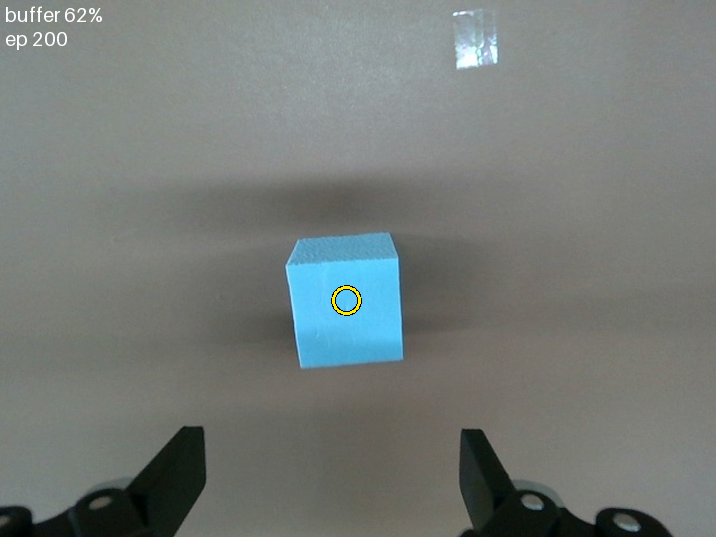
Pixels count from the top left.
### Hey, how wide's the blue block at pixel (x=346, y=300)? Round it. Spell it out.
Six centimetres

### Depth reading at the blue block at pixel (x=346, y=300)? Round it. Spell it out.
Twenty-four centimetres

